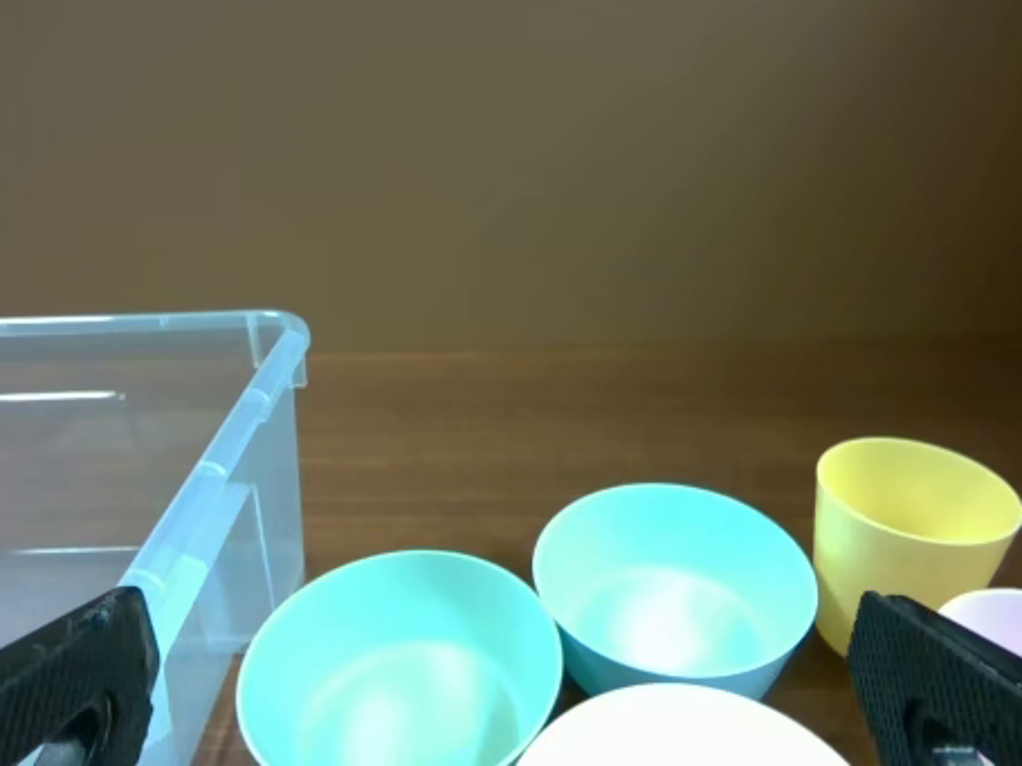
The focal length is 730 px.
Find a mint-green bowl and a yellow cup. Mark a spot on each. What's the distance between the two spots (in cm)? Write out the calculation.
Mint-green bowl: at (400, 672), depth ≈ 31.7 cm
Yellow cup: at (919, 511), depth ≈ 33.8 cm
Gap in the image plane ≈ 24.7 cm
Depth gap = 33.8 − 31.7 = 2.1 cm
Distance = √(gap in the image plane² + depth gap²) = √(24.7² + 2.1²) = 24.8 cm
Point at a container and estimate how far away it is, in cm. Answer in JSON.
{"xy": [57, 452], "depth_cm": 36.4}
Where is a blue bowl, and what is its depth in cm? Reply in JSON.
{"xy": [674, 578], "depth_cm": 36.8}
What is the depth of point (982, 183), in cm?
60.3
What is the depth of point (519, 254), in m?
0.608
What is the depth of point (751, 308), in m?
0.641
